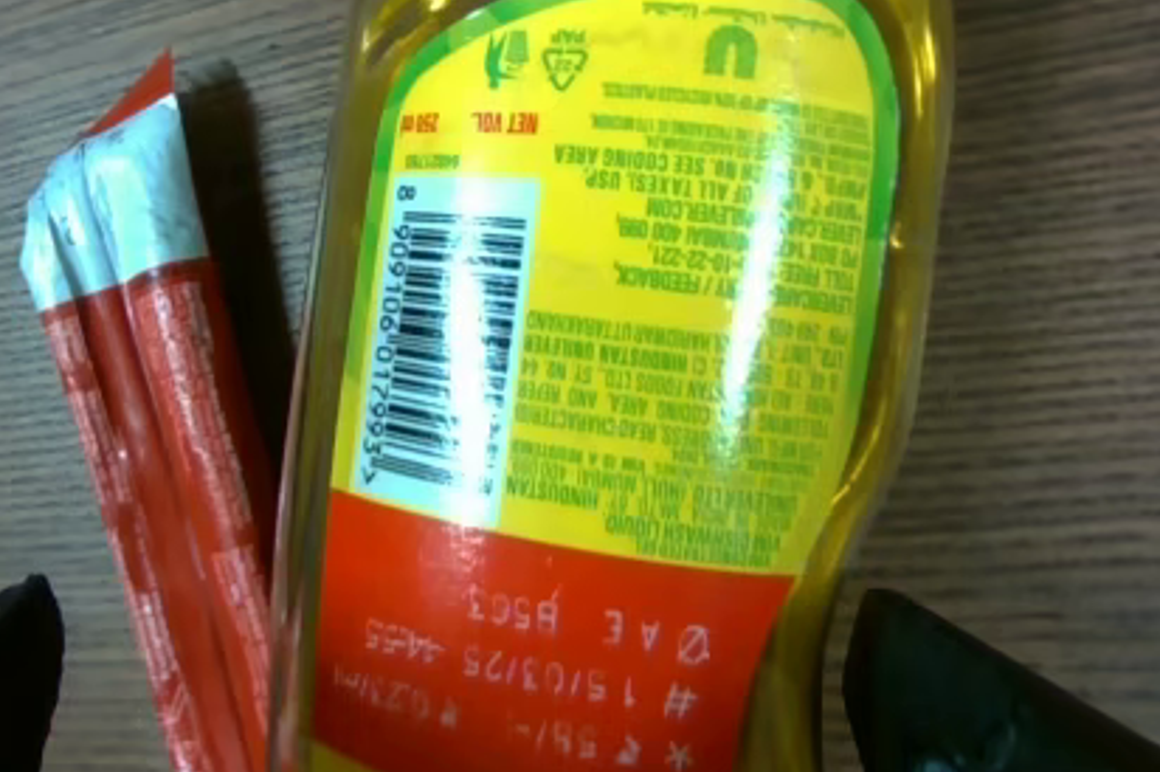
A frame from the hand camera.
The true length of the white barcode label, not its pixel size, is 32 mm.
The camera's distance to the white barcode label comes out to 86 mm.
